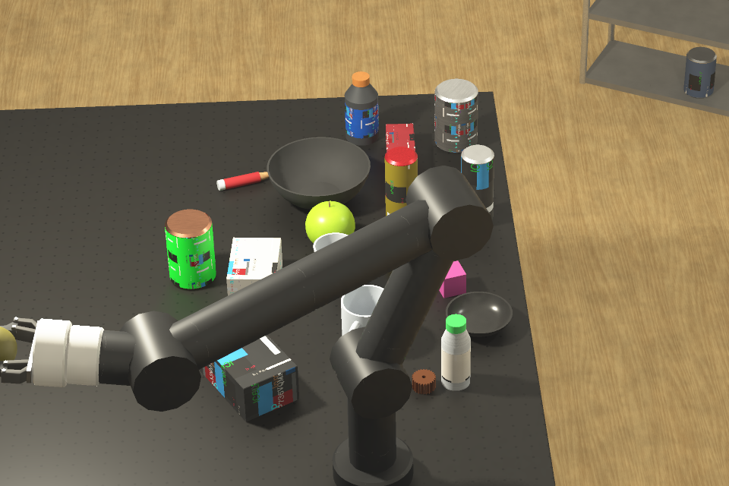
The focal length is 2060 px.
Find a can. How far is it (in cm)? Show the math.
Location: (190, 249)
Edges: (187, 209), (193, 289)
Apparent span = √((193 − 187)² + (289 − 209)²) = 80 px
Physical span ≈ 12.6 cm
Distance = focal length × physical span ÷ apparent span = 2060 × 12.6 ÷ 80 = 324.4 cm
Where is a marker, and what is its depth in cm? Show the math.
Location: (241, 180)
Edges: (217, 185), (267, 174)
Apparent span = √((267 − 217)² + (185 − 174)²) = 51 px
Physical span ≈ 8.9 cm
Distance = focal length × physical span ÷ apparent span = 2060 × 8.9 ÷ 51 = 359.5 cm
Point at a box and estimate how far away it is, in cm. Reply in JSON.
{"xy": [252, 261], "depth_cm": 323.8}
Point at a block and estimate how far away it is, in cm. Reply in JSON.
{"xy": [454, 281], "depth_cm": 322.7}
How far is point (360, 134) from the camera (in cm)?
357.3
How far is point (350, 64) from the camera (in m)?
5.336
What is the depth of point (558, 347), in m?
4.407
